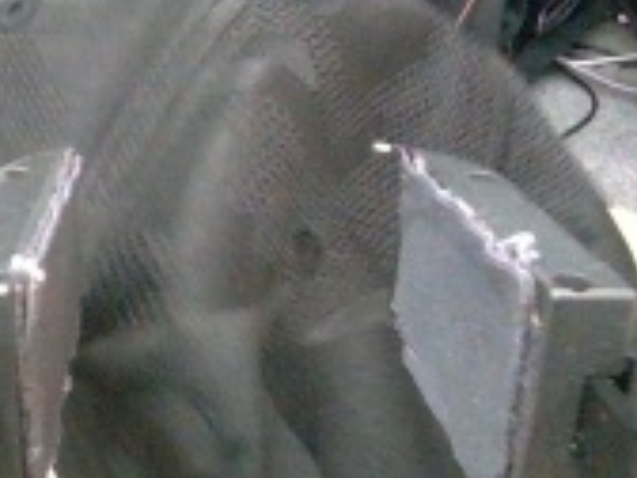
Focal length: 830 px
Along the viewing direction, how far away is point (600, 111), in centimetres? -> Depth: 188.9 centimetres.
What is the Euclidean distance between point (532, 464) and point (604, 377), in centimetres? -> Looks like 1.1 centimetres.
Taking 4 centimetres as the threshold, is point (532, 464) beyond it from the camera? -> Yes.
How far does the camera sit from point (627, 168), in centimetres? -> 171.0 centimetres.
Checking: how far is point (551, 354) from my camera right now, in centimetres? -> Around 7.8 centimetres.
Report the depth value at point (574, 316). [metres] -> Depth: 0.077 metres.
